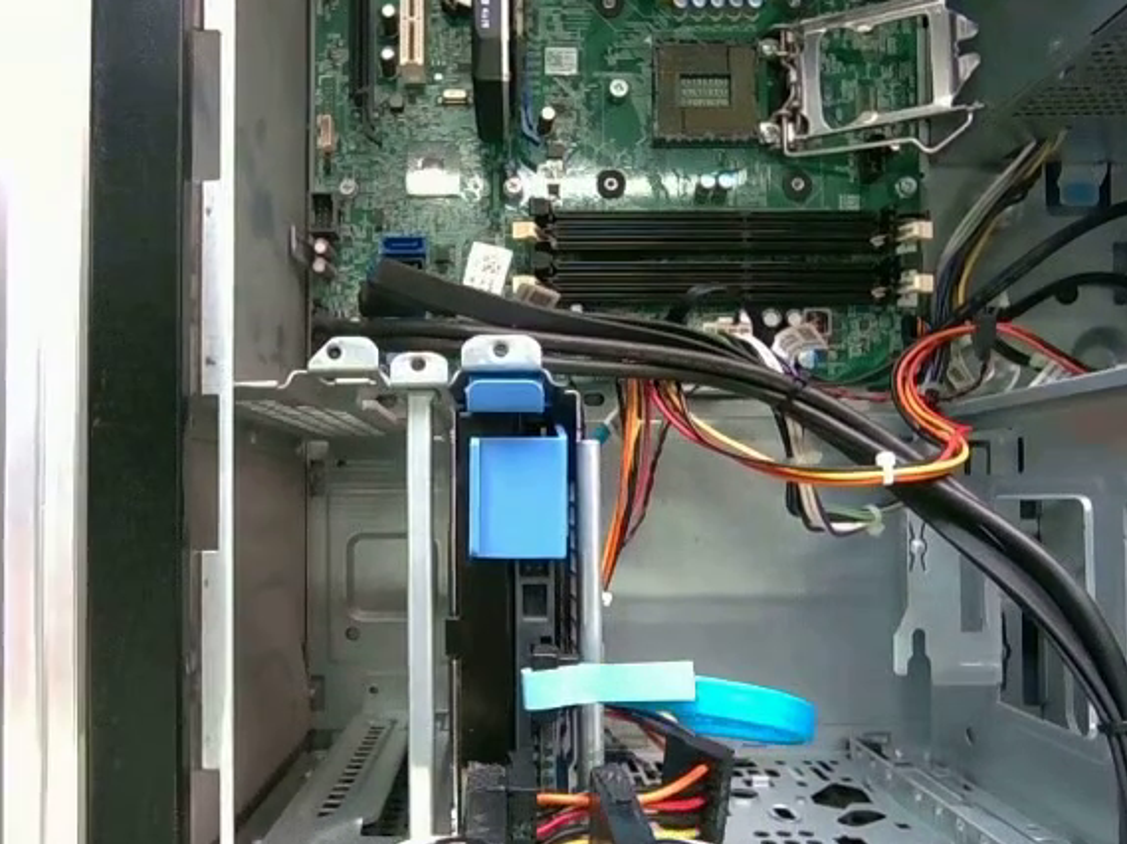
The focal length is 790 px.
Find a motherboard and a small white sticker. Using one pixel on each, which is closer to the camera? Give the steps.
Motherboard: pixel (577, 153), depth ~ 31.2 cm
Small white sticker: pixel (490, 262), depth ~ 24.2 cm
Compare the depths: 24.2 < 31.2
Answer: small white sticker
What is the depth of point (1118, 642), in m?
0.19
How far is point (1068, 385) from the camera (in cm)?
22.6
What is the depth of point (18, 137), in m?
0.33
